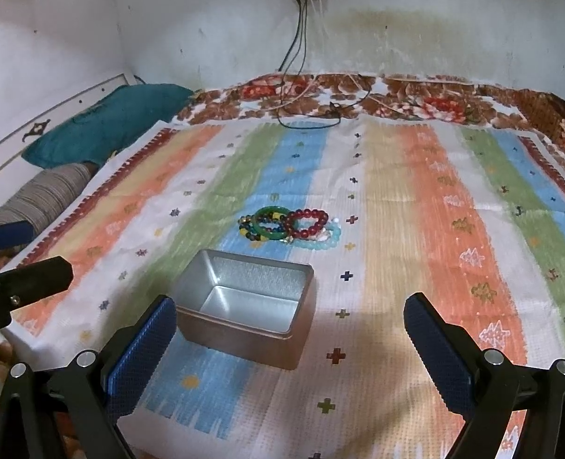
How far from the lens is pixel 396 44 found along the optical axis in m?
0.839

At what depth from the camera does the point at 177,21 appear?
38.00 inches

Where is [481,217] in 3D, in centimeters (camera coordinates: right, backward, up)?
(34.1, -40.7, 1.9)

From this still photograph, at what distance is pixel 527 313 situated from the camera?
0.252 meters

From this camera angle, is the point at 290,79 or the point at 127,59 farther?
the point at 127,59

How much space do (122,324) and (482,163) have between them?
769 mm

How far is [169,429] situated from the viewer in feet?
0.700

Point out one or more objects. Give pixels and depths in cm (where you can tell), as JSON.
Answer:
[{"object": "empty silver metal tin", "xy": [247, 306], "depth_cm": 34.3}, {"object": "green bangle", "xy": [269, 222]}, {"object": "dark red beaded bracelet", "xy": [306, 222]}]

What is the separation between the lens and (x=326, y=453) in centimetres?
18.8

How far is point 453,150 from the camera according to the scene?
23.41 inches

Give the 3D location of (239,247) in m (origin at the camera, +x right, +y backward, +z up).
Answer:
(-0.066, -0.436, -0.027)

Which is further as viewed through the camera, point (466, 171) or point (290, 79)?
point (290, 79)

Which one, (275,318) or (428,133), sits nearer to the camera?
(275,318)

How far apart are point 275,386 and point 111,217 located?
1.658 ft

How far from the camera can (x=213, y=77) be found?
111.1 centimetres

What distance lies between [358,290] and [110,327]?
13.11 inches

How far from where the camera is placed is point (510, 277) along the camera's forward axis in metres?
0.305

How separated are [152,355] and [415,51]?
115.9 cm
